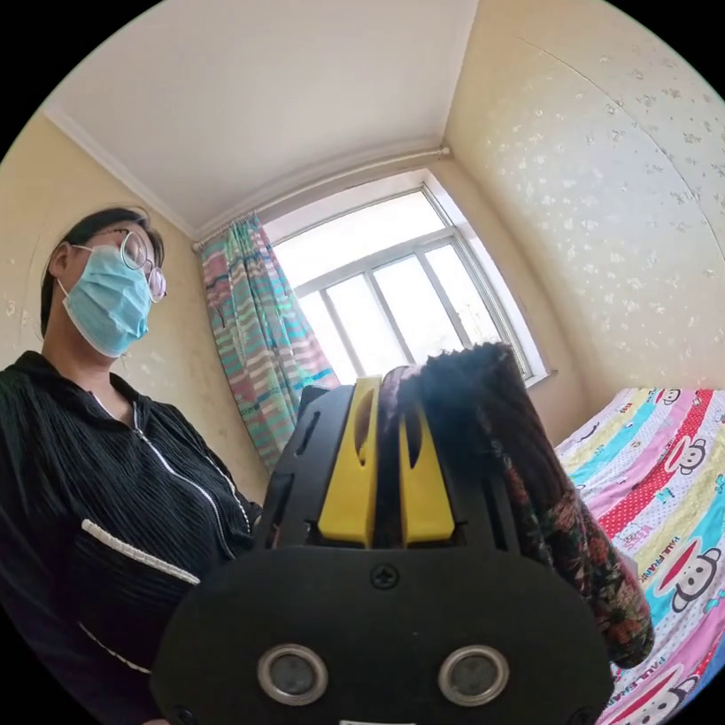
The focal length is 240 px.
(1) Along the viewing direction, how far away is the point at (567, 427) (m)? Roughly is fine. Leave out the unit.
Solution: 1.4
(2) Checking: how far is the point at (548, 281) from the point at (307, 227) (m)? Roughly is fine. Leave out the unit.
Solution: 2.2
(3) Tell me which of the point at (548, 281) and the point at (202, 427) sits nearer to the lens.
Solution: point at (202, 427)
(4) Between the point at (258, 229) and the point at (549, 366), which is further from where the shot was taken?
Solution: point at (258, 229)
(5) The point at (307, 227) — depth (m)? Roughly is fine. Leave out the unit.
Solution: 2.2
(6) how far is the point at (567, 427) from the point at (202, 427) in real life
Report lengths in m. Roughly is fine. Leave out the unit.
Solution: 2.5
